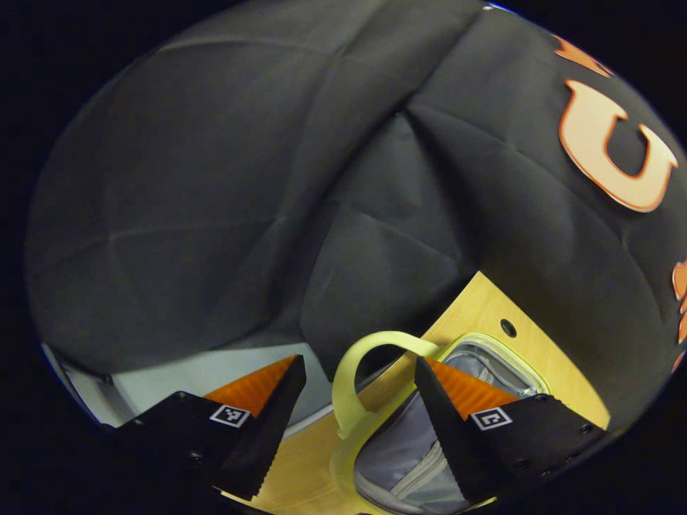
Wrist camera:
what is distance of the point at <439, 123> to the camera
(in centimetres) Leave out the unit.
44.1
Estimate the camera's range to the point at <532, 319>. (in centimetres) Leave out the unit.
45.3
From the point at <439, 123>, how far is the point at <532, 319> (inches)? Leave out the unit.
25.5
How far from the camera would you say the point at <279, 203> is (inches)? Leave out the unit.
20.3
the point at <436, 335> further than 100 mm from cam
Yes.
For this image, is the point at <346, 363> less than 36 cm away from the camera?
Yes.
